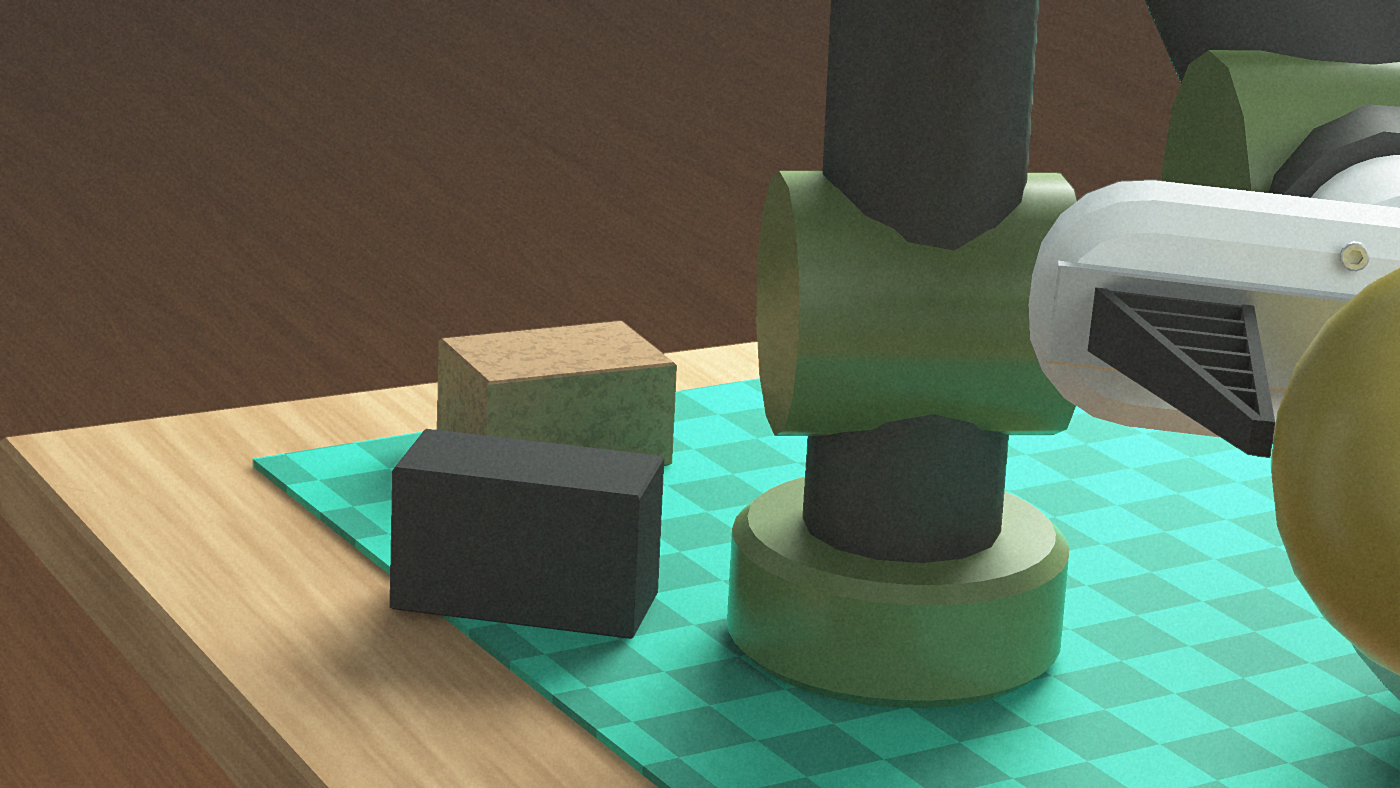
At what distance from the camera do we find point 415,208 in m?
4.067

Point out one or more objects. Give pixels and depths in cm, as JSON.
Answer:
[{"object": "box", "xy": [526, 533], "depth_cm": 96.5}]

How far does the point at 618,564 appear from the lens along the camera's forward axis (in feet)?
3.158

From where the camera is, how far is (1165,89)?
186.44 inches

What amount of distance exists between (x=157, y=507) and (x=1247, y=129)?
1.392 feet

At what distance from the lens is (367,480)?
107.1 centimetres

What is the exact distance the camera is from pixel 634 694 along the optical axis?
3.072 ft

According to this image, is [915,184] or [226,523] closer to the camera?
[915,184]

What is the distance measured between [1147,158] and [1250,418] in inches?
154.55

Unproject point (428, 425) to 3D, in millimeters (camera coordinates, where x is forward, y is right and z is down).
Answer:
(1126, -86, 10)

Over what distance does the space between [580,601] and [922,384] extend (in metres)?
0.119

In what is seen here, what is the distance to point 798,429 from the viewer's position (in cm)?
92.6

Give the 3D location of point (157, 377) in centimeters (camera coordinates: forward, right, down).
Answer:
(349.6, -53.1, -1.6)

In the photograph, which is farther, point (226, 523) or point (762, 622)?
point (226, 523)

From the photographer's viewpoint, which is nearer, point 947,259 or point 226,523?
point 947,259

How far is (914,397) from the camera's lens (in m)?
0.917

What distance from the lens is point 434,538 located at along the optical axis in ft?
3.185

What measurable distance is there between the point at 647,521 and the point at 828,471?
0.057 metres
